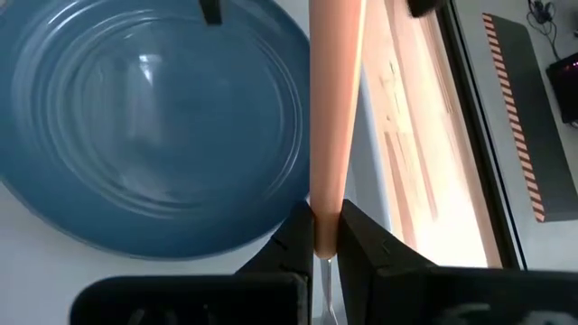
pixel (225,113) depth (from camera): 25.0 centimeters.
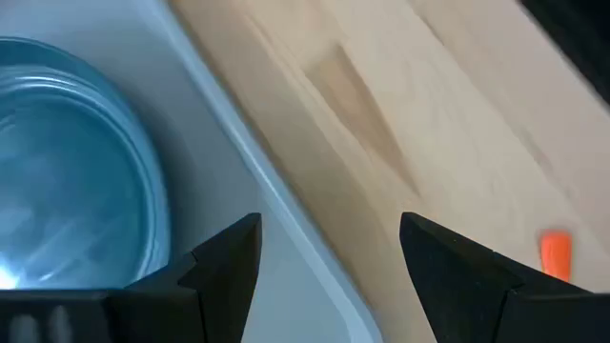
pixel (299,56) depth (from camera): 21.8 centimeters.
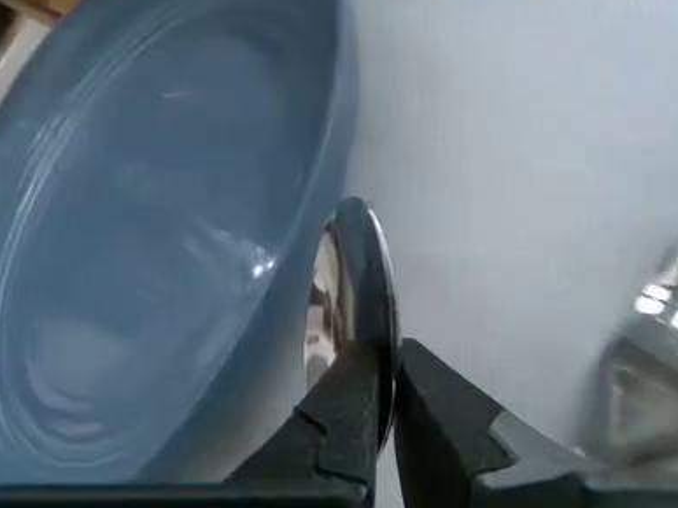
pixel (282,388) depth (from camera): 15.6 centimeters.
